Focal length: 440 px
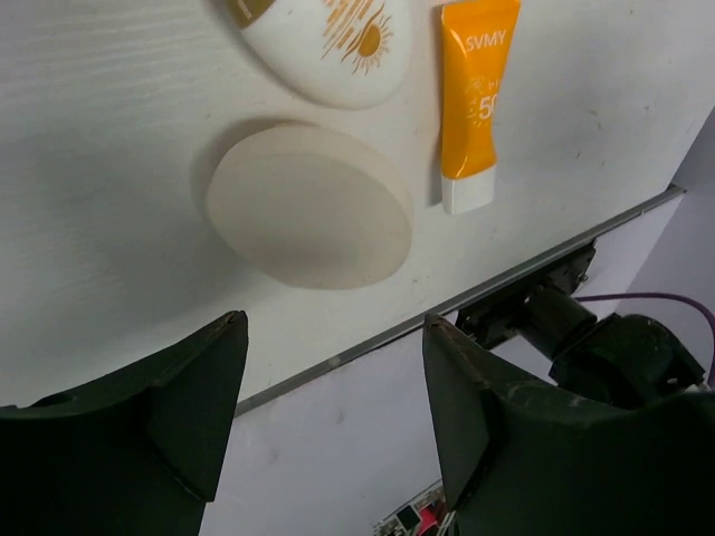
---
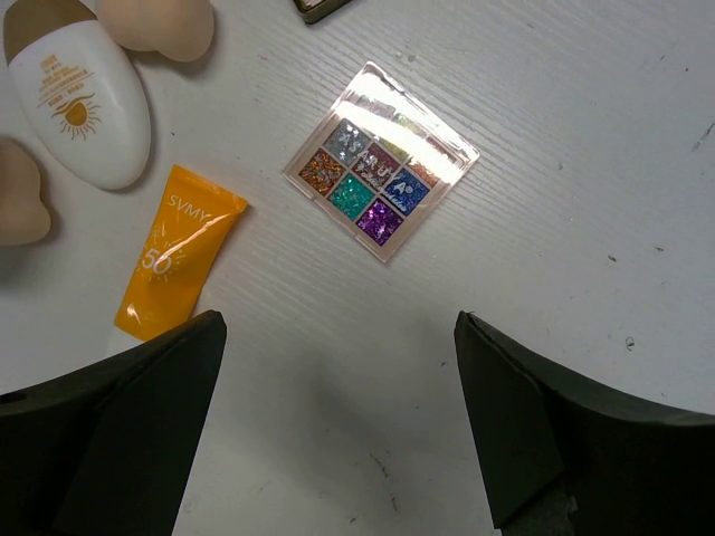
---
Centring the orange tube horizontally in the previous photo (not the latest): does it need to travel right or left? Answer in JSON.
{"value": "left"}
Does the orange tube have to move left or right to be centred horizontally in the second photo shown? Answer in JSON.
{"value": "right"}
